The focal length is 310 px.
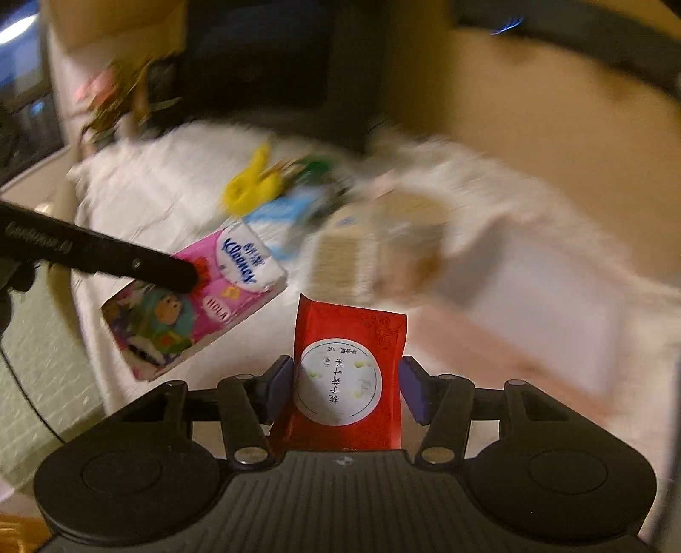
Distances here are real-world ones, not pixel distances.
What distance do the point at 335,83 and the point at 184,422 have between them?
0.45 meters

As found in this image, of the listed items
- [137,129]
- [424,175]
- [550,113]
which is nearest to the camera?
[550,113]

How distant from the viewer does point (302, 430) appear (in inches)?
4.58

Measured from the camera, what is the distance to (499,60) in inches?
12.33

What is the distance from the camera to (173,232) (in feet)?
1.38

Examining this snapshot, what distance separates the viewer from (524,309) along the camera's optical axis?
0.33 meters

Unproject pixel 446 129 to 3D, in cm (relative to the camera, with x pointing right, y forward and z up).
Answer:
(15.4, 43.7, 24.8)

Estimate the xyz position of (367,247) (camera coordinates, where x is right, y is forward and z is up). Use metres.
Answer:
(0.020, 0.340, 0.042)

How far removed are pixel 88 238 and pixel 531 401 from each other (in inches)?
7.84

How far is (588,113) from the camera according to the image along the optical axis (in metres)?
0.27

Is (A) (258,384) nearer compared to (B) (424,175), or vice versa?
(A) (258,384)

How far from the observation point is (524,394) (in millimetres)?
78

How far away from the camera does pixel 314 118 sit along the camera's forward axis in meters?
0.44

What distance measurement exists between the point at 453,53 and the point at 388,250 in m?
0.34

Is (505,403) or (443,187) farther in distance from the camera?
(443,187)

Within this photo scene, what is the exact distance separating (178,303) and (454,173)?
381mm

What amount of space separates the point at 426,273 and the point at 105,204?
658 millimetres

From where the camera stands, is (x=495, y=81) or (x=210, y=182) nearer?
(x=495, y=81)

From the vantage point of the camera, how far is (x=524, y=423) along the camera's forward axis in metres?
0.06

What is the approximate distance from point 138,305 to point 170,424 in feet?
0.42

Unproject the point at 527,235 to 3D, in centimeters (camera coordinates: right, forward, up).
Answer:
(21.6, 33.3, 6.1)

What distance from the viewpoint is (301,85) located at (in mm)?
420

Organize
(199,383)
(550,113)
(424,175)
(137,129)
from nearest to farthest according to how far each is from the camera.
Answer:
(199,383) → (550,113) → (424,175) → (137,129)
